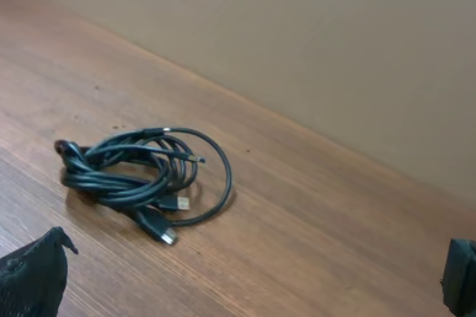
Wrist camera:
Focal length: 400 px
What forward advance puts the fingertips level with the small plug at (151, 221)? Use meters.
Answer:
0.201m
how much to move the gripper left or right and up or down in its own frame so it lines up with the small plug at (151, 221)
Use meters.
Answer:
Left by 0.096m, down by 0.158m
